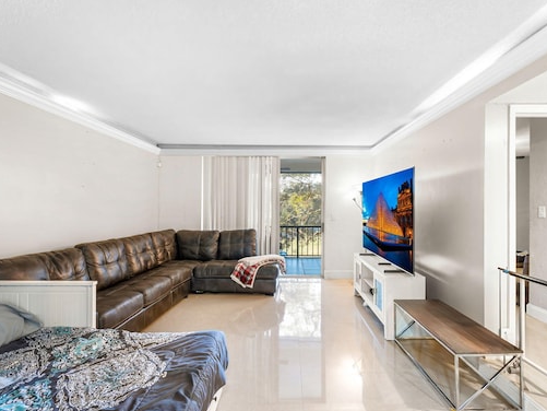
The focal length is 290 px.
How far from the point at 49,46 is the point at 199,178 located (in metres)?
3.55

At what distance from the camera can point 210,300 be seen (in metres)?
4.20

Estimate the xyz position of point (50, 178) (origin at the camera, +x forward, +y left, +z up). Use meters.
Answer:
(3.12, 2.30, 0.28)

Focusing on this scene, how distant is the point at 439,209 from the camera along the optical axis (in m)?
3.05

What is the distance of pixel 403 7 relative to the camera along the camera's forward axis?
1533 millimetres

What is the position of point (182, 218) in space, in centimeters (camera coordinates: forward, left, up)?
(563, 173, -24)

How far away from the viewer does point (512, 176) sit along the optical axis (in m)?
2.26

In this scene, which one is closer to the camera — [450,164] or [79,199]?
[450,164]

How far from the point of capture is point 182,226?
562 centimetres

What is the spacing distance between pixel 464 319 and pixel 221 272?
323 cm

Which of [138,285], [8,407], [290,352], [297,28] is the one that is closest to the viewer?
[8,407]

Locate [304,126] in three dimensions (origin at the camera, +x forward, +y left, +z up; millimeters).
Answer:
(4005, -443, 1117)

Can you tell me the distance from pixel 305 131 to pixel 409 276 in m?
2.49

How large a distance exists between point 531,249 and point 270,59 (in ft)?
11.4

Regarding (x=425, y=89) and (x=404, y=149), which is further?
(x=404, y=149)

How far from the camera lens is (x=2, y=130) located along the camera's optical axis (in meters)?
2.64

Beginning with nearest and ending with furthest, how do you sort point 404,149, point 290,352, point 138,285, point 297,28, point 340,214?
point 297,28, point 290,352, point 138,285, point 404,149, point 340,214

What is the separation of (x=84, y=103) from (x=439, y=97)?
12.5 feet

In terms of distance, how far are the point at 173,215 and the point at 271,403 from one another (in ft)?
14.1

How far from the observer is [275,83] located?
8.56ft

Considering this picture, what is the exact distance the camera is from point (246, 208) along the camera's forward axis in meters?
5.59

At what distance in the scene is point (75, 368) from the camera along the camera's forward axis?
5.04 ft
